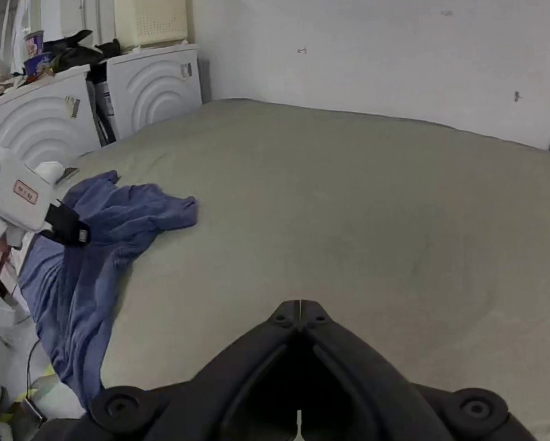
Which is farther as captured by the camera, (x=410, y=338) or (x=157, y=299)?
(x=157, y=299)

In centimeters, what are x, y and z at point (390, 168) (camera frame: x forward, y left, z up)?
(53.7, -26.1, 11.5)

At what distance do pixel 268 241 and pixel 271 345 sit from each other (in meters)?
0.300

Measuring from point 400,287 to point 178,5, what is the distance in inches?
65.14

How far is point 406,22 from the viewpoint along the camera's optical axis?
720mm

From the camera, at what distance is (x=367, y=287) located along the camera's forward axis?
0.969ft

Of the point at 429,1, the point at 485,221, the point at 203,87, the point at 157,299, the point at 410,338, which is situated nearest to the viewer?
the point at 410,338

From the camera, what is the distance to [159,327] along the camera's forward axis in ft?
0.899

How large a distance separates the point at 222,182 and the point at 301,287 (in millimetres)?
311

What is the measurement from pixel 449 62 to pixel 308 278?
1013mm

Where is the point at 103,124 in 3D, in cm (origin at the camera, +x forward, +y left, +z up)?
(96.2, 79.3, 40.5)

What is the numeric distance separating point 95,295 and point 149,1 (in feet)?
4.690

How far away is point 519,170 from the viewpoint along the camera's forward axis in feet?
1.597

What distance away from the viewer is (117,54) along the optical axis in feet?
3.374

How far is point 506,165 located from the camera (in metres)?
0.516

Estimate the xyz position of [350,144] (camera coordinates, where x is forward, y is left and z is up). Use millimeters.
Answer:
(675, -209, 209)

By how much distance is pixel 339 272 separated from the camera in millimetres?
319

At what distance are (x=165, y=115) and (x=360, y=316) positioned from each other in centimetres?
128.2

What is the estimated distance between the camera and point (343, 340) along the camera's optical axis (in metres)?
0.080

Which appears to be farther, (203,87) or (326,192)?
(203,87)

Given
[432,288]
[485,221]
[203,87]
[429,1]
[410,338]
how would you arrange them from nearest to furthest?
1. [410,338]
2. [432,288]
3. [485,221]
4. [429,1]
5. [203,87]

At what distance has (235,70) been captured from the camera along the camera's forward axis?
4.185ft

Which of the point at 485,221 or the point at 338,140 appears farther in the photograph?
the point at 338,140
